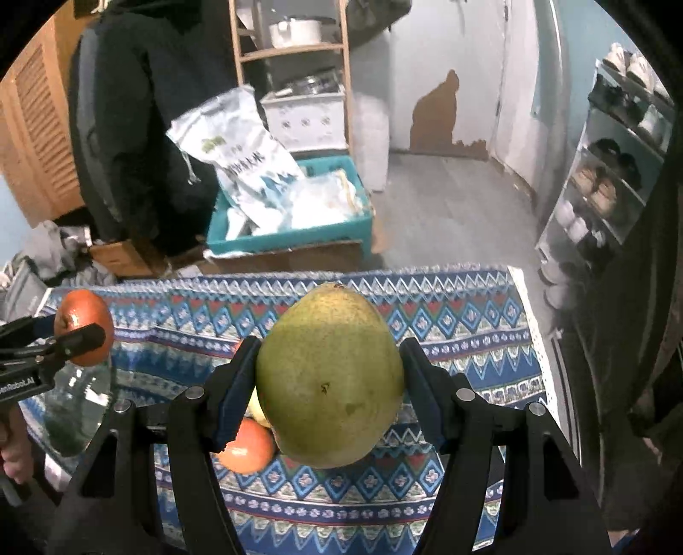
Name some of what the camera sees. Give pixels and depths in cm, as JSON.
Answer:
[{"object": "green pear", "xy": [328, 376], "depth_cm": 8.5}]

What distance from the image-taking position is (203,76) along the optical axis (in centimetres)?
46.3

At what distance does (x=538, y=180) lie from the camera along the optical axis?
108.9 cm

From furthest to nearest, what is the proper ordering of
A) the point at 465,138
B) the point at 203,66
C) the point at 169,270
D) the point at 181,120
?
1. the point at 465,138
2. the point at 169,270
3. the point at 203,66
4. the point at 181,120

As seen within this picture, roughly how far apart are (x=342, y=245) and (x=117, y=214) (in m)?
0.651

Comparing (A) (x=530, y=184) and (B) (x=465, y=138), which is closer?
(A) (x=530, y=184)

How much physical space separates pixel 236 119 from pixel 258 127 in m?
0.061

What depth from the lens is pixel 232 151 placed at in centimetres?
51.3

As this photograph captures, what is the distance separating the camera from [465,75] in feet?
3.396

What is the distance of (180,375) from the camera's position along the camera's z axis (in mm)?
313

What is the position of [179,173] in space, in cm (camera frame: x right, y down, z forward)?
(-39.4, -26.7, 56.9)

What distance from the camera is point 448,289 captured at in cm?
36.4

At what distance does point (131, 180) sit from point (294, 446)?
2.241 feet

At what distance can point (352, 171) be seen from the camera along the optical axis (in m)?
0.632

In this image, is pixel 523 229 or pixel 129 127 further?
pixel 523 229

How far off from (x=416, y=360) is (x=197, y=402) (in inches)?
3.18

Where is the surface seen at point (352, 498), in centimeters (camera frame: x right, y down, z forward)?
(2.5, 24.3, 21.3)

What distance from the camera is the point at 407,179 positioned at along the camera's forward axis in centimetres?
128.3
